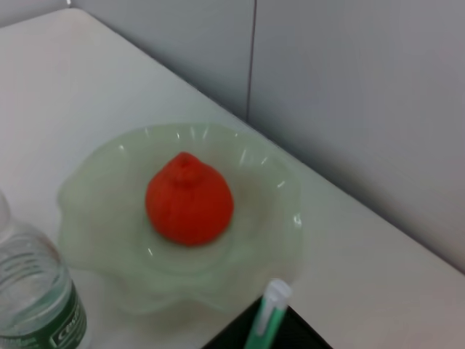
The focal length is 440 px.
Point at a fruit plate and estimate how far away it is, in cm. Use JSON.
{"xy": [150, 273], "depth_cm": 39.9}
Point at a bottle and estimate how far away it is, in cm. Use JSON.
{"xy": [42, 314], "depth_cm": 27.5}
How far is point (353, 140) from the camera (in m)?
0.461
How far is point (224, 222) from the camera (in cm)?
41.0
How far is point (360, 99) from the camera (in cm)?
43.0
